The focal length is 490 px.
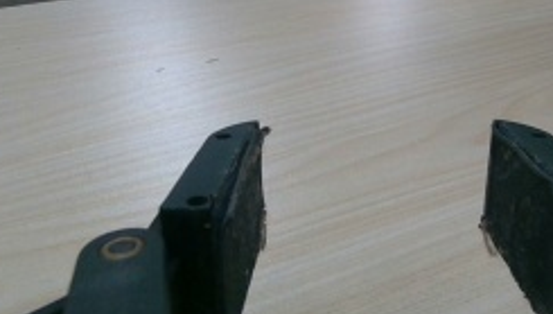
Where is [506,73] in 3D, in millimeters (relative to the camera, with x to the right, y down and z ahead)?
(142, -51, 285)

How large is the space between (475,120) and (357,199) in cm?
8.9

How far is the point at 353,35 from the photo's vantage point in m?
0.349

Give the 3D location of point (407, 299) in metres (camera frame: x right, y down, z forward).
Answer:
(0.042, 0.046, 0.156)

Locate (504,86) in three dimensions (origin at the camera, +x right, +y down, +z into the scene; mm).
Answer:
(133, -41, 270)

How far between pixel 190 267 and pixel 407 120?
0.191 m

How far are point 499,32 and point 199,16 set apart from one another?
0.236 m

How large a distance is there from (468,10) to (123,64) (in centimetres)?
27.4

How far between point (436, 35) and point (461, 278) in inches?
9.03

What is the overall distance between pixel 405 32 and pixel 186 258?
0.311m

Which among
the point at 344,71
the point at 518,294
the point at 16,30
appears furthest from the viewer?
the point at 16,30

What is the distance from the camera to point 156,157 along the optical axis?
0.235 meters

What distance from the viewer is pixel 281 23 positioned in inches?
14.82

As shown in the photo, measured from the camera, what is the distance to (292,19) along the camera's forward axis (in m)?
0.382

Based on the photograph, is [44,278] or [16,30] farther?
[16,30]

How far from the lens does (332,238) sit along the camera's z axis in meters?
0.181

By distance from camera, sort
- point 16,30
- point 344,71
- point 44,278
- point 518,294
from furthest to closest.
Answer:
point 16,30 → point 344,71 → point 44,278 → point 518,294

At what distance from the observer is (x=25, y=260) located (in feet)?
0.609

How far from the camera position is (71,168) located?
0.760 ft

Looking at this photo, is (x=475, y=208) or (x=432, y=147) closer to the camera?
(x=475, y=208)

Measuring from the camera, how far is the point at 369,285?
0.533 ft

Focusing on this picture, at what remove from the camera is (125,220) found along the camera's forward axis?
199 mm
